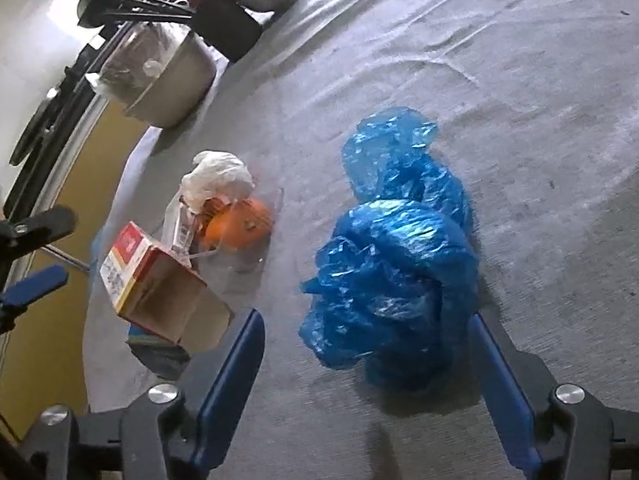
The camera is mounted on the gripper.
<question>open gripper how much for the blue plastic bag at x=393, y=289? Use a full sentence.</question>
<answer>The span of the blue plastic bag at x=393, y=289 from edge to edge is 5.9 centimetres.</answer>
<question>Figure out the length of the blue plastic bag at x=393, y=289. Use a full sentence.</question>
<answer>The estimated length of the blue plastic bag at x=393, y=289 is 10.3 centimetres.</answer>
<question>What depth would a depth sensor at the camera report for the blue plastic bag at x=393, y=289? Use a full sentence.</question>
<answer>Measured from the camera, the blue plastic bag at x=393, y=289 is 14.2 centimetres away.</answer>
